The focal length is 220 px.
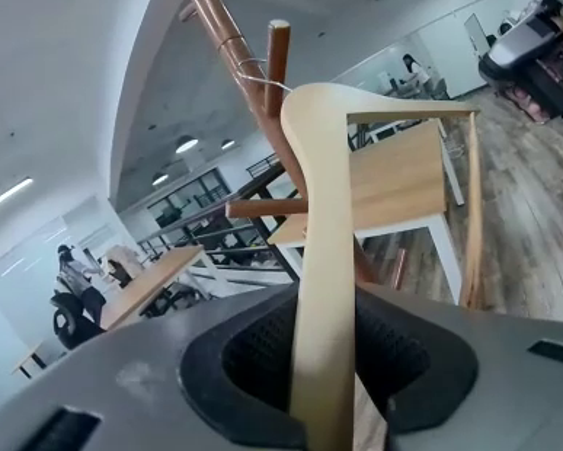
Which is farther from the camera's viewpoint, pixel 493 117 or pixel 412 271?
pixel 493 117

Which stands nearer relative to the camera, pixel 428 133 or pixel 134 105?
pixel 428 133

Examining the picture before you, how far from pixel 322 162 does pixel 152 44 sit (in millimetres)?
1718

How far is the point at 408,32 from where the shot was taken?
3280mm

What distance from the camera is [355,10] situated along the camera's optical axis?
339.5 cm

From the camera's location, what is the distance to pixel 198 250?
6.255 feet

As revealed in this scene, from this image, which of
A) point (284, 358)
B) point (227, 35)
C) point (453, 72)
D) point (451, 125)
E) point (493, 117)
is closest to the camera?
point (284, 358)

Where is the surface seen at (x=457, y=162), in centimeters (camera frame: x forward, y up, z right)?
(191.6, 63.7, 197.0)

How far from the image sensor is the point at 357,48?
398.1 cm

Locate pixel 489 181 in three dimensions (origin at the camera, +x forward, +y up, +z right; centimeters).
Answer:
(138.1, 30.0, 179.7)

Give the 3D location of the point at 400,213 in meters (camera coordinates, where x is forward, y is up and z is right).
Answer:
(0.651, 0.029, 0.385)

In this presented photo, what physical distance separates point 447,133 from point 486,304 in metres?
3.08

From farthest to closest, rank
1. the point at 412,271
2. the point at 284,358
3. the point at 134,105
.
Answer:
the point at 134,105 > the point at 412,271 > the point at 284,358

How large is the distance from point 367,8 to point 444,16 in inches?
73.45

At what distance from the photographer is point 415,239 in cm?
153.9

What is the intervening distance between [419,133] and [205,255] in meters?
1.86

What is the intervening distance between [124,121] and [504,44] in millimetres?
2693

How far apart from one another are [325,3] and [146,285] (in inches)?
206.02

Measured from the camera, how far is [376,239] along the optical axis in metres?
1.86

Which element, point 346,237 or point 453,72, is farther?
point 453,72

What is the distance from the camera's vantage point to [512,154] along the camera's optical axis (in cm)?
134.6

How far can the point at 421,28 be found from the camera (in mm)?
3059

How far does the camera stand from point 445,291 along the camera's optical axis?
105.4 centimetres
